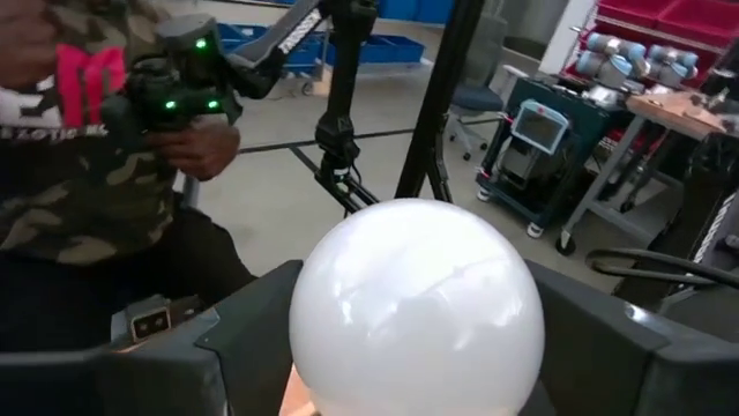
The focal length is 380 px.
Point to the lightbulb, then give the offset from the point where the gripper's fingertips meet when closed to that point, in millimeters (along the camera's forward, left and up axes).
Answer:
[416, 306], offset (-34, 1, -1)

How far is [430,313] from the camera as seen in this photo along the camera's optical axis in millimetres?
75

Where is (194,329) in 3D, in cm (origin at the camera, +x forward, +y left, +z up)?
(6.4, 3.0, -2.1)

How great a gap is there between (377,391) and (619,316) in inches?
1.94

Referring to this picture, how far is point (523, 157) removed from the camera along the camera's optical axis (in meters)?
2.414

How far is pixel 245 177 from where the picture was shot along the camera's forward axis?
2.272 meters

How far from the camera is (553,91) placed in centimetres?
211.6

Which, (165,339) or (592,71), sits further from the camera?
(592,71)

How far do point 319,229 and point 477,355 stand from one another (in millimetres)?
1953

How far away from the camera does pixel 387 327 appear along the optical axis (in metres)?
0.075

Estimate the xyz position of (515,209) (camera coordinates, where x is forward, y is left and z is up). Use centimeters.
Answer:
(248.4, -96.6, -0.1)

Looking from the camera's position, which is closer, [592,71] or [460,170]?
[592,71]

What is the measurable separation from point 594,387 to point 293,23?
652mm

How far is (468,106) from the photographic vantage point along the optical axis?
3.109 meters

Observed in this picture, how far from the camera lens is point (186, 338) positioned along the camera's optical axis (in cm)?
6.1

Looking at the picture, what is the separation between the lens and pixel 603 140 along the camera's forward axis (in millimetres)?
2138

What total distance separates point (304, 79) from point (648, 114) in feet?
8.451
